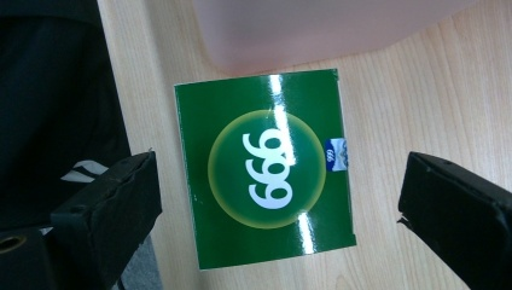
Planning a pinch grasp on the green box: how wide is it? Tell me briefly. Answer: Just about 0.075 m.
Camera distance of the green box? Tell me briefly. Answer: I'd estimate 0.121 m.
